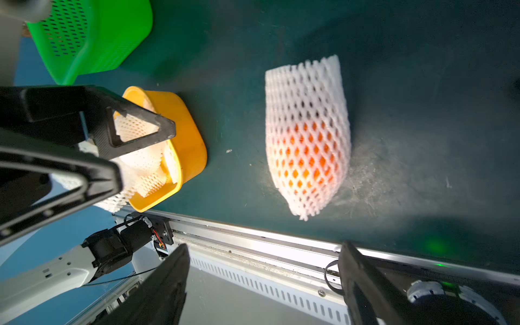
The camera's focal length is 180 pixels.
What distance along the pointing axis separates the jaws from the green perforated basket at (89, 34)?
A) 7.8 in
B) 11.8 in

A

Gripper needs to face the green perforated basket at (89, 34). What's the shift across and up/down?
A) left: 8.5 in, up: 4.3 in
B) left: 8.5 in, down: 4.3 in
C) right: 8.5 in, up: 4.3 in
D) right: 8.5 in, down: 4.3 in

A

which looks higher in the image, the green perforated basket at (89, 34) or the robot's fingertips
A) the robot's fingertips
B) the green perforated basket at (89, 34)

B

